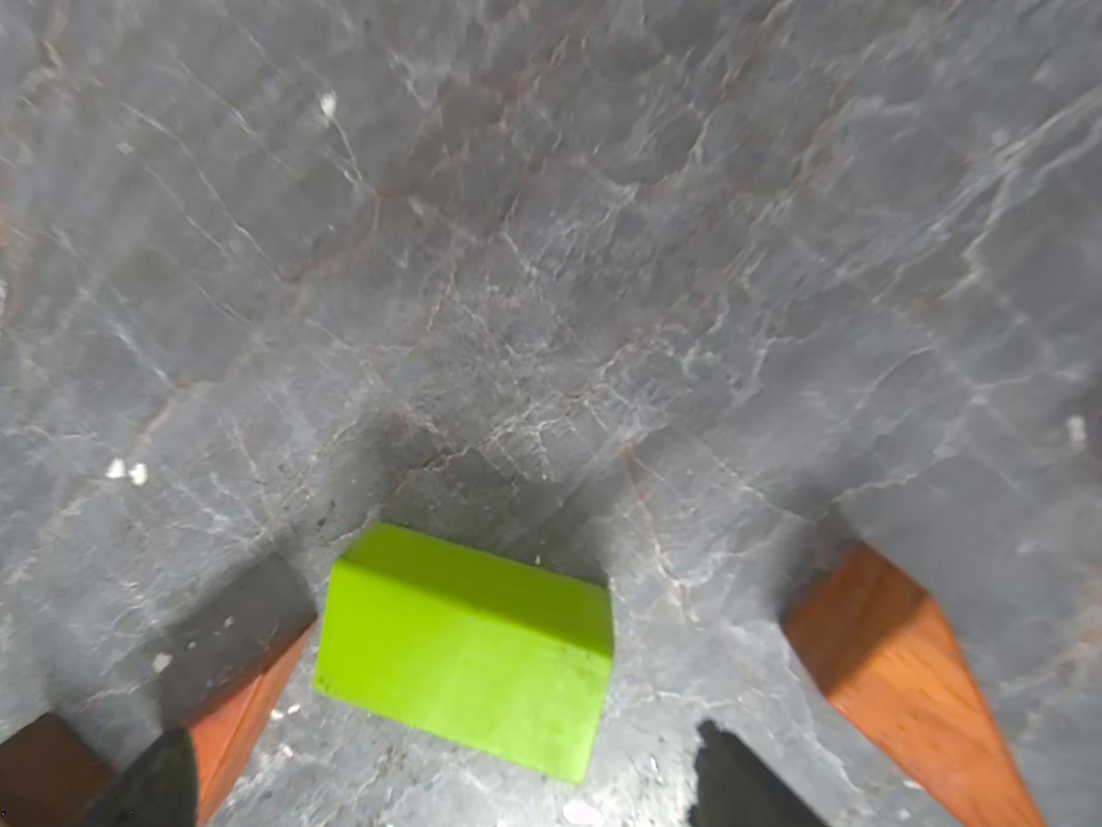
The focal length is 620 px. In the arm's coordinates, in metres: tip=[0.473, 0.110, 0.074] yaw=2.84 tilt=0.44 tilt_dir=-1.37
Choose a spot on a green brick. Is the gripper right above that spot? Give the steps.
Green brick: pixel (467, 642)
Where the gripper would land: (498, 654)
Offset right in the image: about -0.007 m
Offset up in the image: about 0.001 m
Image right, in the arm's axes = (cos(yaw), sin(yaw)) = (cos(2.84), sin(2.84)) = (-0.955, 0.297)
Image up, in the arm's axes = (-sin(yaw), cos(yaw)) = (-0.297, -0.955)
Move = offset right * image right + offset up * image up = -0.007 * (-0.955, 0.297) + 0.001 * (-0.297, -0.955) = (0.006, -0.003) m
Target = tip + move = (0.473, 0.110) + (0.006, -0.003) = (0.479, 0.107) m
Distance to move = sqrt(0.006^2 + (-0.003)^2) = 0.007 m
Lined up (within 0.02 m)? 0.007 < 0.02, so yes
